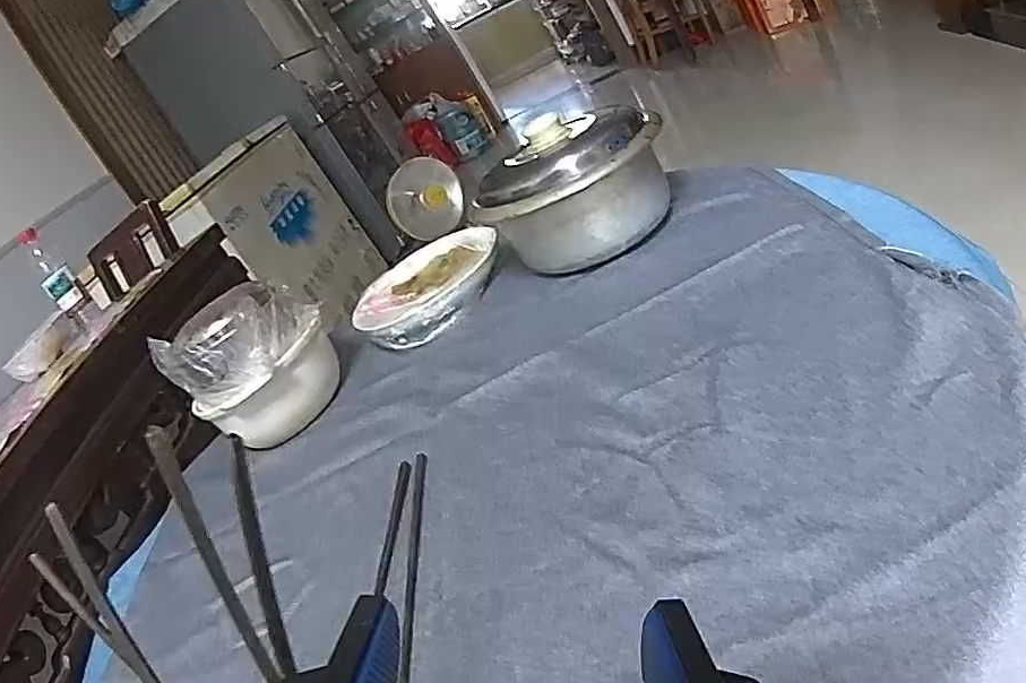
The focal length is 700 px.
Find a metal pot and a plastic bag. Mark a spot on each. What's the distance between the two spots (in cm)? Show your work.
Metal pot: at (586, 192), depth ~ 61.4 cm
Plastic bag: at (227, 351), depth ~ 67.4 cm
Difference across the image ~ 38.7 cm
Depth difference = 67.4 - 61.4 = 6.0 cm
Total distance = sqrt(difference across the image**2 + depth difference**2) = sqrt(38.7**2 + 6.0**2) = 39.2 cm
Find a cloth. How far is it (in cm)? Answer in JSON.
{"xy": [799, 432], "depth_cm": 38.2}
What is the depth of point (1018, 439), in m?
0.293
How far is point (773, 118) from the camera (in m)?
2.397
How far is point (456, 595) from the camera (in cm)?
42.7
